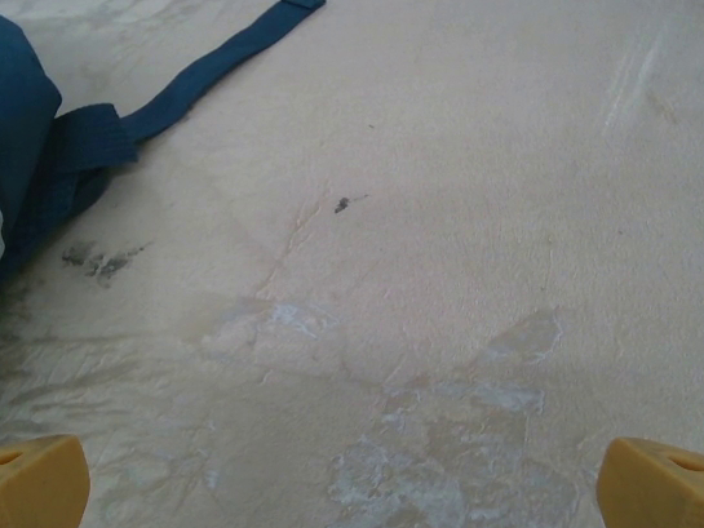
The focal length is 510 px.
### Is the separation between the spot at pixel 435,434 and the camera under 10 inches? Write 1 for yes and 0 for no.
1

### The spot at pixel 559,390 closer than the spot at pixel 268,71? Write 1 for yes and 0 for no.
1

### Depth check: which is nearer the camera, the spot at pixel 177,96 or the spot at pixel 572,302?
the spot at pixel 572,302

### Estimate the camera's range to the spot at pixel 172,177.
9 inches

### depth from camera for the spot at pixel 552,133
9 inches

